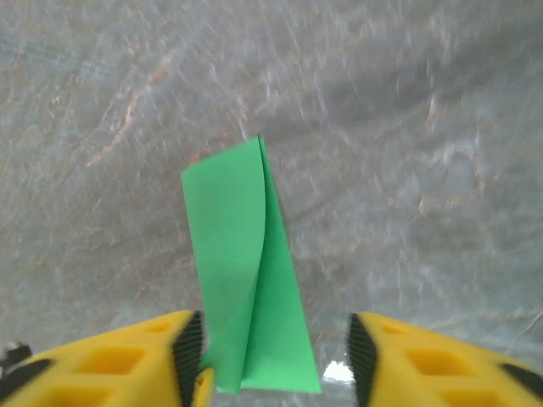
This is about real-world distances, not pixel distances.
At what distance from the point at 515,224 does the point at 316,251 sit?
0.115 meters

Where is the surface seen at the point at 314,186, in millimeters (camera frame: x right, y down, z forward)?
(27, -10, 229)

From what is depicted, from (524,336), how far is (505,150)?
94 millimetres

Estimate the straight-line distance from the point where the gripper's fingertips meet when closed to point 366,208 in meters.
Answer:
0.133

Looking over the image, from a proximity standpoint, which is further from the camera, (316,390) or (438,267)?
(316,390)

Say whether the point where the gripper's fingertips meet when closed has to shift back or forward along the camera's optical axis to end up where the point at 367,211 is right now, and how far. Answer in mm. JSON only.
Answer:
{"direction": "forward", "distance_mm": 115}

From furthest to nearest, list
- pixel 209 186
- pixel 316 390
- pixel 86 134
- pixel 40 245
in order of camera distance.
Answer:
pixel 40 245
pixel 86 134
pixel 209 186
pixel 316 390

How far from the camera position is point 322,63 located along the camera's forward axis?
22.2 centimetres

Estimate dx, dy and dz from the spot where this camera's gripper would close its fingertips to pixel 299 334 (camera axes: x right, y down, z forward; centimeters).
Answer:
(1.7, 6.2, 14.6)

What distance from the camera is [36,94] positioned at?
0.472m

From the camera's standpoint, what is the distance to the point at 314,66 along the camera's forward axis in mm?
226

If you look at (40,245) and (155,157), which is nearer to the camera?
(155,157)

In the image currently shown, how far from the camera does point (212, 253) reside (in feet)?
0.937

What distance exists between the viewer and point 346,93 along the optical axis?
0.700 ft

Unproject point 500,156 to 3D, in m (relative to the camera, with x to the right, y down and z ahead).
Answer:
(0.115, -0.023, 0.168)

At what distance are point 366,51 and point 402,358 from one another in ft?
0.621

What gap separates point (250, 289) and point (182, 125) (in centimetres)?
15.8

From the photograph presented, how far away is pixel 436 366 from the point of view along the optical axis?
72 millimetres

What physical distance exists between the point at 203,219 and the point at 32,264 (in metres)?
0.382

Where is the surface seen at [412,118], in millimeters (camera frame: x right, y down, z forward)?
(80, -48, 192)

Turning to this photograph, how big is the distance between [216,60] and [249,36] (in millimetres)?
36

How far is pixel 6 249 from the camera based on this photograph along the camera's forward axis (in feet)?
1.834

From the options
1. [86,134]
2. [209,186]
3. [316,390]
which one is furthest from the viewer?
[86,134]

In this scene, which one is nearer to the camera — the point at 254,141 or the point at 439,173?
the point at 439,173

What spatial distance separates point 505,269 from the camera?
0.169 m

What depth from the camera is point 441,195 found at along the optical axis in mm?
184

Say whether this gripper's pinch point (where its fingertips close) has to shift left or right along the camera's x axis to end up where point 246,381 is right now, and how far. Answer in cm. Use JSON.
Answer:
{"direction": "left", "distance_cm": 2.4}
